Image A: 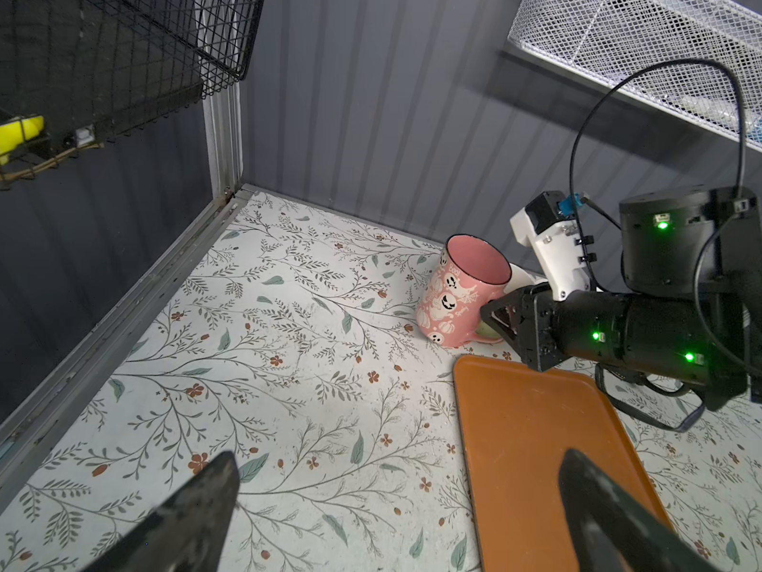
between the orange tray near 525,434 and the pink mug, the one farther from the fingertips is the orange tray.
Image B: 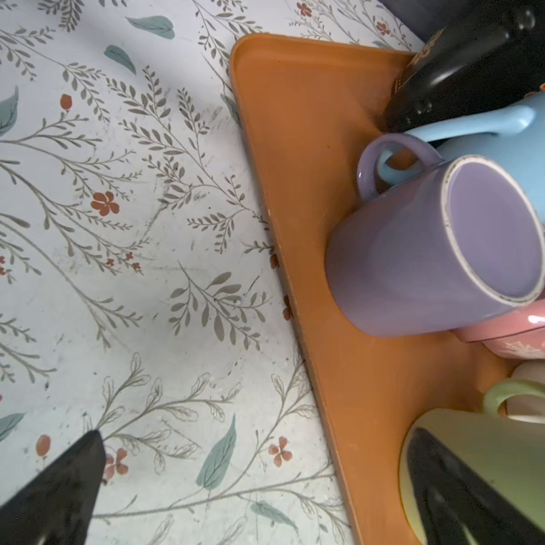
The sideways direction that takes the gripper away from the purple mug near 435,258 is left.
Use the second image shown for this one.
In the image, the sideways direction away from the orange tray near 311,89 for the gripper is left.
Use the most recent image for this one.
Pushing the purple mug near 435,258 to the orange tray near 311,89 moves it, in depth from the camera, farther
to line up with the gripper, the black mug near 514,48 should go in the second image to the left.
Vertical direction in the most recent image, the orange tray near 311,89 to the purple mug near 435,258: down.
